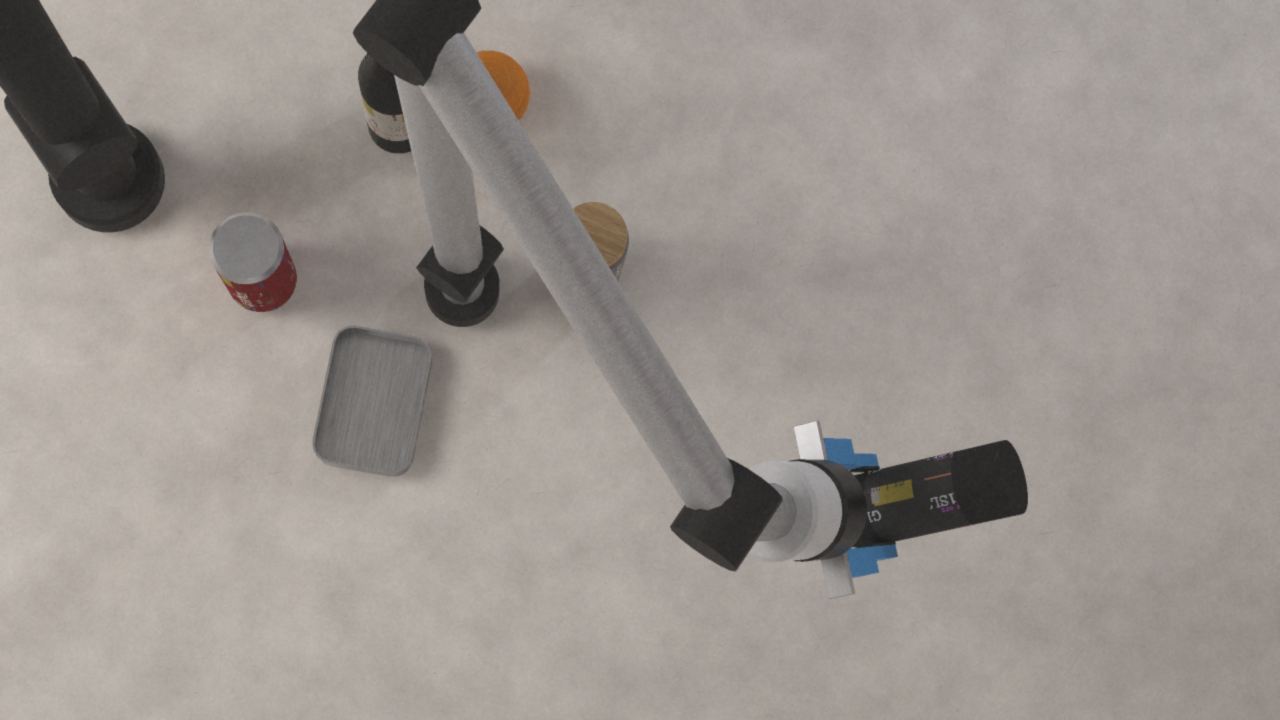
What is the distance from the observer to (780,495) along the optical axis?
126.6 cm

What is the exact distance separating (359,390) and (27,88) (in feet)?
1.474

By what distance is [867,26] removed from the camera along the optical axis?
187.2cm

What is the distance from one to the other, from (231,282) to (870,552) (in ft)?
2.038

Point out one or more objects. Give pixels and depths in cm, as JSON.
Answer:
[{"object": "can", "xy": [253, 261], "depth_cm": 165.2}, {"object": "tray", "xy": [372, 401], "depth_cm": 175.6}]

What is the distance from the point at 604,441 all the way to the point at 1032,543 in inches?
16.60

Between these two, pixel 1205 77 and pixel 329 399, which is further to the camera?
pixel 1205 77

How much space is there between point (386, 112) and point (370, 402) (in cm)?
27.4

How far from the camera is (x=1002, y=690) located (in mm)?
1752

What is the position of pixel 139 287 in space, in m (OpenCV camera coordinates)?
(-0.474, -0.069, 1.763)

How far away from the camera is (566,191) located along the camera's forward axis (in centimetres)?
181.4

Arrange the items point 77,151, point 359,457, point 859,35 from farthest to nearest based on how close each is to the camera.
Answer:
point 859,35
point 359,457
point 77,151

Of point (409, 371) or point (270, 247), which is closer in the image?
point (270, 247)

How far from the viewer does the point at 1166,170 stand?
1.867 metres

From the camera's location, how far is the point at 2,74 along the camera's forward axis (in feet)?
4.624

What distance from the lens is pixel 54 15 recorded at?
5.934 feet

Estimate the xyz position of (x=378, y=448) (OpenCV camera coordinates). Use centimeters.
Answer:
(-24.6, 8.3, 174.8)

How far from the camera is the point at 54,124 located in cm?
152.3
